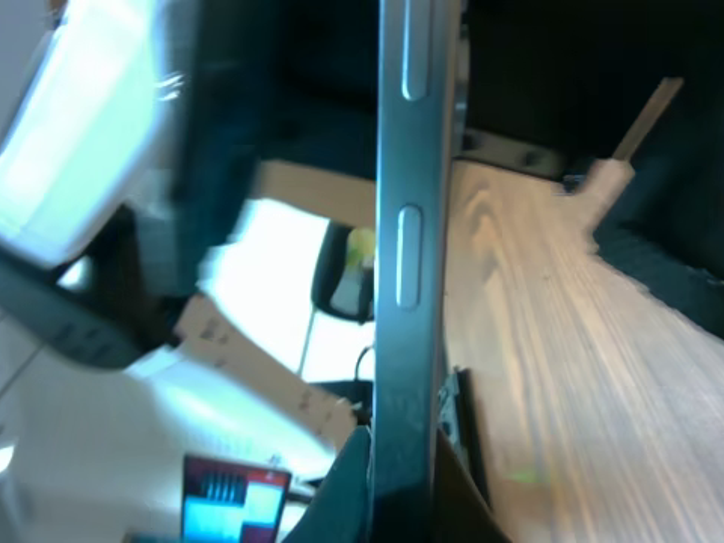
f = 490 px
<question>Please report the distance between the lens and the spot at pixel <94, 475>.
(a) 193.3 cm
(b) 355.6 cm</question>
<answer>b</answer>
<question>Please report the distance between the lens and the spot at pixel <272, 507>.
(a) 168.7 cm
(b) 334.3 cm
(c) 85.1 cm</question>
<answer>a</answer>
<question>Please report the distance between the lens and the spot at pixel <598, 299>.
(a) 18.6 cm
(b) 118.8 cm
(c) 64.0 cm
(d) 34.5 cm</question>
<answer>d</answer>
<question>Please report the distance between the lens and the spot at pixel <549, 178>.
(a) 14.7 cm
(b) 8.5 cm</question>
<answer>a</answer>
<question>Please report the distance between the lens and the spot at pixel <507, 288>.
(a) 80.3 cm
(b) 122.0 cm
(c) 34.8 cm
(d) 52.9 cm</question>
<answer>d</answer>
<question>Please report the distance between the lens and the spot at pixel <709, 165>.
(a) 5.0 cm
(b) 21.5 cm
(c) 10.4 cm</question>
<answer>c</answer>
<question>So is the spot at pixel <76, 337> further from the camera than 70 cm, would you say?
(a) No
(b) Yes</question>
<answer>a</answer>
